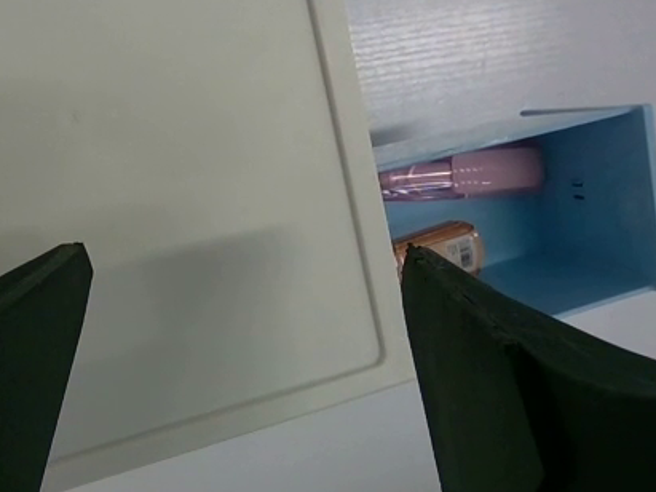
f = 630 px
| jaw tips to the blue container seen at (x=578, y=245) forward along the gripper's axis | 7.7 cm. |
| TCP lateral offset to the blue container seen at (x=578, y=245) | 14.8 cm right. |
